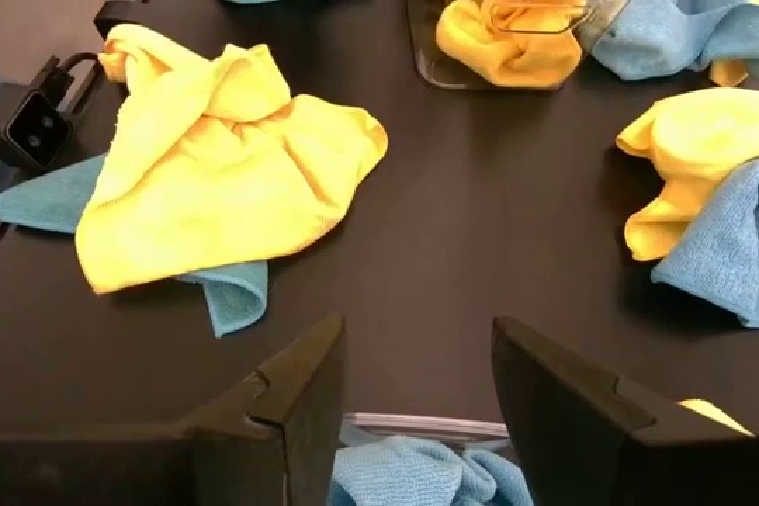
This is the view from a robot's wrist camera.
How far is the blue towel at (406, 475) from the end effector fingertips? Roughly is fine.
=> roughly 122 millimeters
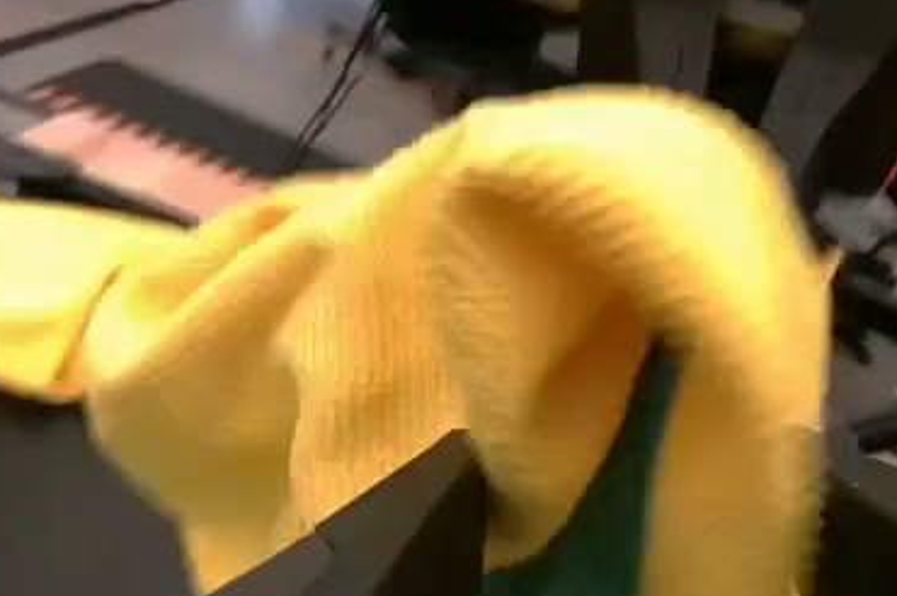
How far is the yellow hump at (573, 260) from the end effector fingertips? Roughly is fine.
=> roughly 35 millimeters
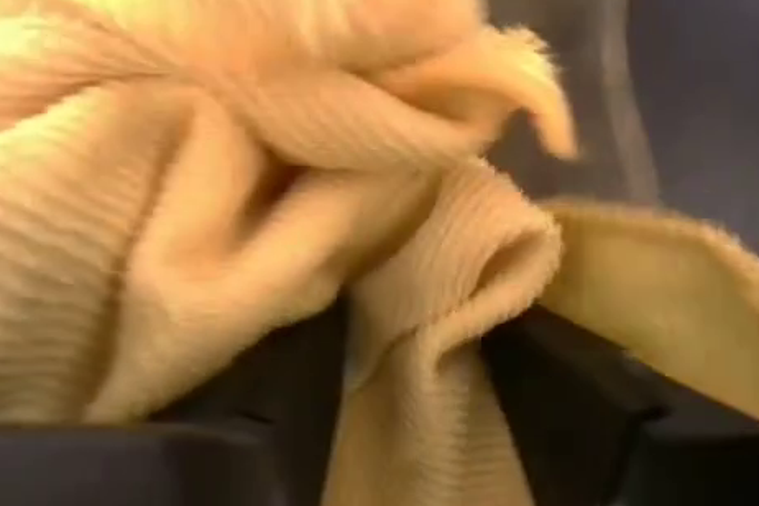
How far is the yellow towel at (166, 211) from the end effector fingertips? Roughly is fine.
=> roughly 55 millimeters
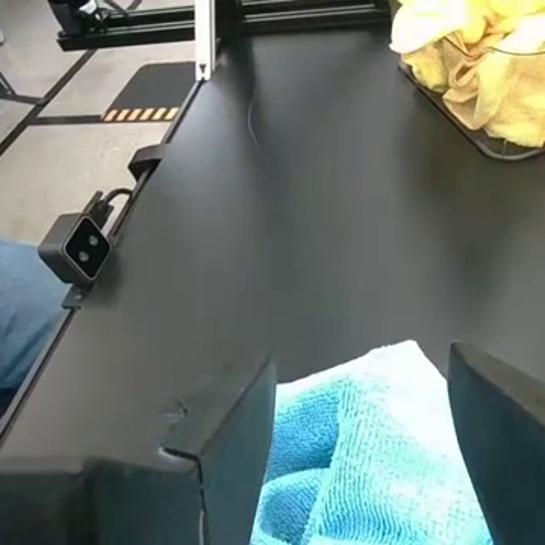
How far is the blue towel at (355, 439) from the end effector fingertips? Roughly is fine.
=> roughly 65 millimeters
